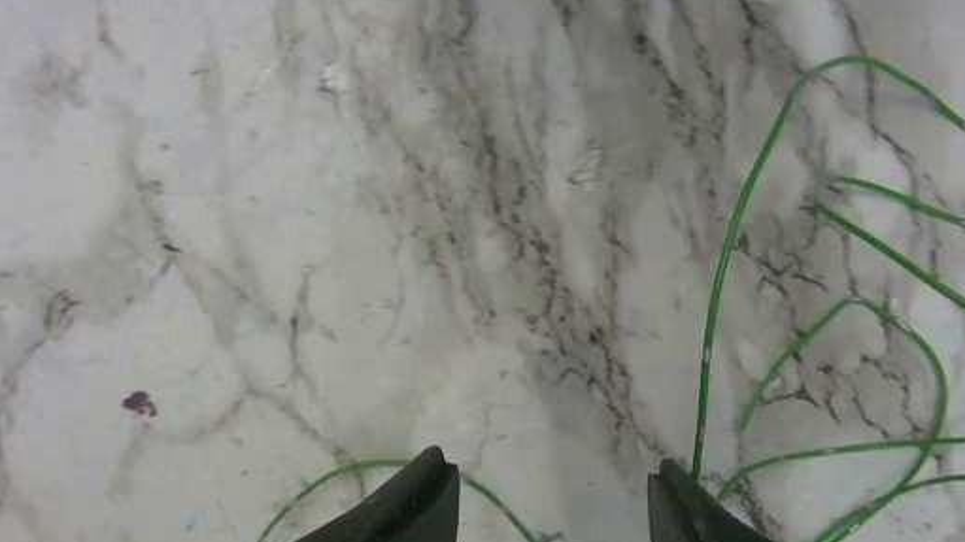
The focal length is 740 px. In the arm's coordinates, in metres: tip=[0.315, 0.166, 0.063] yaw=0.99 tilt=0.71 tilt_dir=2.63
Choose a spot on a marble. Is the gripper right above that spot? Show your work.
Marble: at (331, 193)
Going straight down, the gripper lands at: (568, 422)
Gap right in the image ≈ -0.062 m
Gap up in the image ≈ 0.061 m
Image right, in the arm's axes = (cos(yaw), sin(yaw)) = (cos(0.99), sin(0.99)) = (0.549, 0.836)
Image up, in the arm's axes = (-sin(yaw), cos(yaw)) = (-0.836, 0.549)
Move = gap right × image right + gap up × image up = -0.062 × (0.549, 0.836) + 0.061 × (-0.836, 0.549) = (-0.085, -0.018) m
Goal = tip + move = (0.315, 0.166) + (-0.085, -0.018) = (0.230, 0.148) m
Length of the move = √((-0.085)² + (-0.018)²) = 0.087 m
Lined up (within 0.02 m)? 0.087 ≥ 0.02, so no
